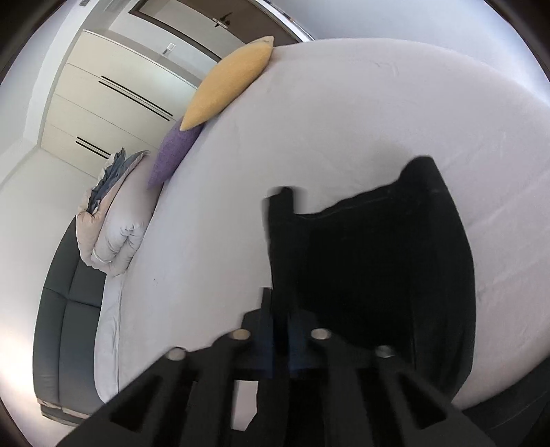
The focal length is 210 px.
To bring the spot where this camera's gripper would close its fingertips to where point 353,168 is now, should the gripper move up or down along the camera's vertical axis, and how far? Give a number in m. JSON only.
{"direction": "up", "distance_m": 0.090}

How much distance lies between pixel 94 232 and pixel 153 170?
473 mm

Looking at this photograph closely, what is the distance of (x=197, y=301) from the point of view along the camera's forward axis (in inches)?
10.55

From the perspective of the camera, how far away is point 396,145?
0.13m

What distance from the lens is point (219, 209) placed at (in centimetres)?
31.6

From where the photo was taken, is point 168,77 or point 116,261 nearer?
point 116,261

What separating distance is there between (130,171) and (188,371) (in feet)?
4.17

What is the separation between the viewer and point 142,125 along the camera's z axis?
1797 millimetres

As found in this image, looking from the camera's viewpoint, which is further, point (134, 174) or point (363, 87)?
point (134, 174)

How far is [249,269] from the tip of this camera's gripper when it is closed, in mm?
84

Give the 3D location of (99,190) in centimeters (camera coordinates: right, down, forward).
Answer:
(-93.4, -24.8, 81.5)

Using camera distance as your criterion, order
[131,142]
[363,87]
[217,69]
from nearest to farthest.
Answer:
1. [363,87]
2. [217,69]
3. [131,142]

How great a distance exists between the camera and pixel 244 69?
49.9 cm

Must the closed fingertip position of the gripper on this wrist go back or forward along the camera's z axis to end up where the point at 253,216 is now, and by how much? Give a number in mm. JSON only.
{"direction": "forward", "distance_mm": 107}

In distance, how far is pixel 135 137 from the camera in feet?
6.14

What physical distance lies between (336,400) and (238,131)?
0.45 m

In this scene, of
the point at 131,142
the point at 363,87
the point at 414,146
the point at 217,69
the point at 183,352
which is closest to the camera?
the point at 183,352

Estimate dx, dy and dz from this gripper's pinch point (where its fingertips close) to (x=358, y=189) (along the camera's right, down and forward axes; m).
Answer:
(0.059, -0.071, 0.014)

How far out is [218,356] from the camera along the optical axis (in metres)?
0.07

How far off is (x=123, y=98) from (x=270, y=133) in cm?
245.2

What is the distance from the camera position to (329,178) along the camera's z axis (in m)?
0.17

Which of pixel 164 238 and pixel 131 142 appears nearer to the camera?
pixel 164 238

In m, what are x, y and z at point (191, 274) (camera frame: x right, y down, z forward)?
(-0.130, 0.057, 0.309)

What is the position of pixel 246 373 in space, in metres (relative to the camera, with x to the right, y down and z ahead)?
(-0.011, 0.052, 0.069)

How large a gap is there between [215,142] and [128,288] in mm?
828

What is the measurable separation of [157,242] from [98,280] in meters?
1.30

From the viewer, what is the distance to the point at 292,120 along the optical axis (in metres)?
0.25
